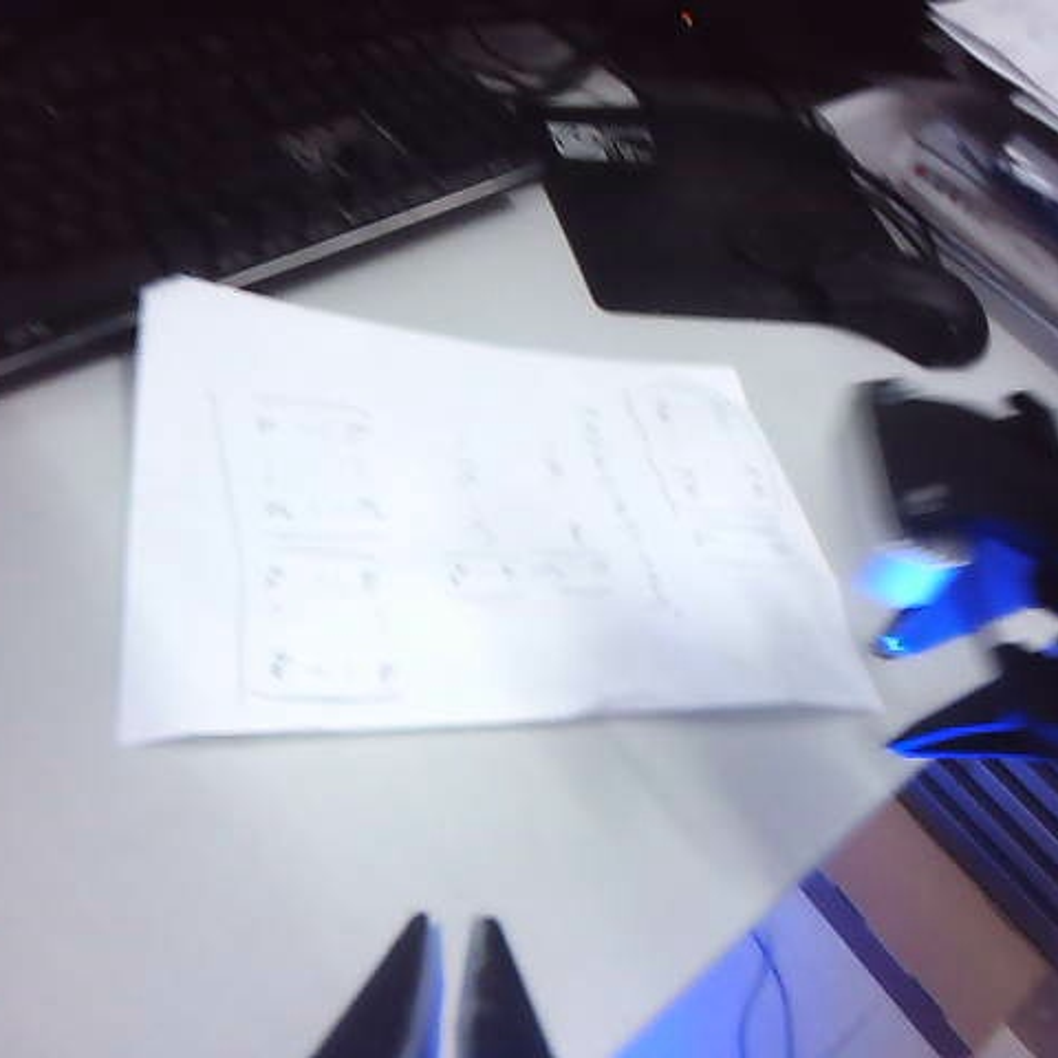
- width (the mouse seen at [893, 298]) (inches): 2.0
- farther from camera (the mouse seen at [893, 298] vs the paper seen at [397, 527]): mouse
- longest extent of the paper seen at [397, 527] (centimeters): 29.7
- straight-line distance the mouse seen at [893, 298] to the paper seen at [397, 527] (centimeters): 34.1
